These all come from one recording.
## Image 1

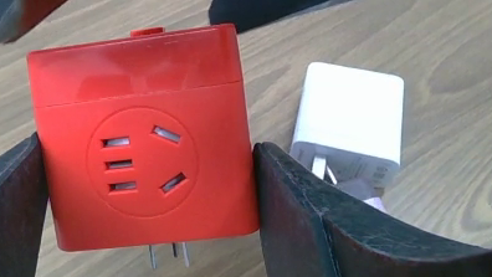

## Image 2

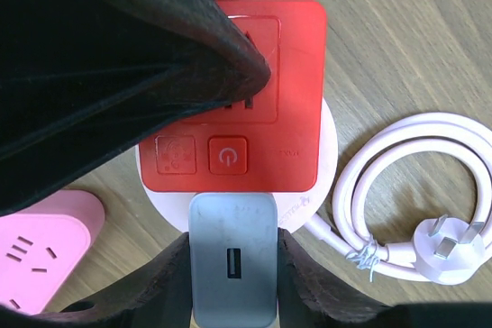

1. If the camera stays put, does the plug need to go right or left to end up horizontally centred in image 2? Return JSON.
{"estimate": "left"}
